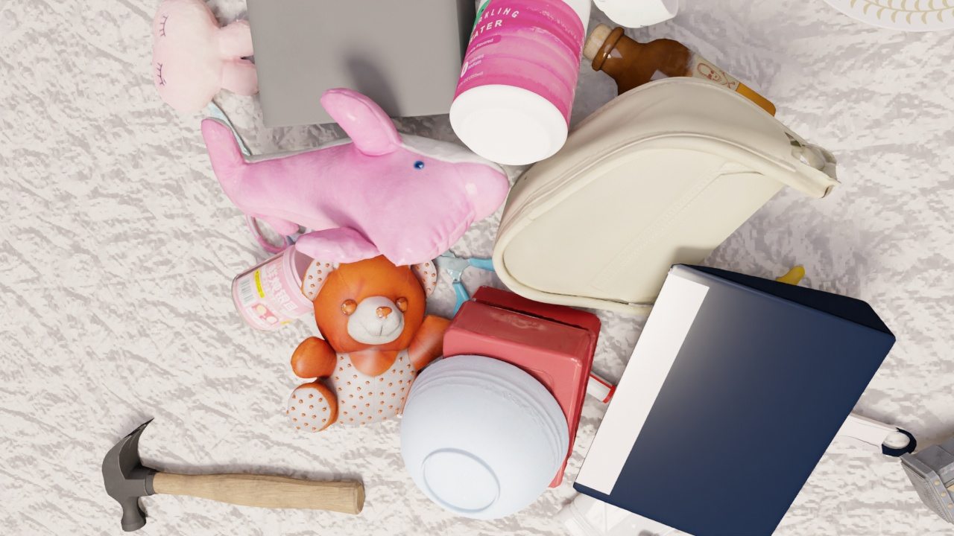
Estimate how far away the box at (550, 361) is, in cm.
62.8
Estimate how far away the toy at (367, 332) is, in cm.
64.8
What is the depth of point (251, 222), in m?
0.679
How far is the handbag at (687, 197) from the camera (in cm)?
55.3
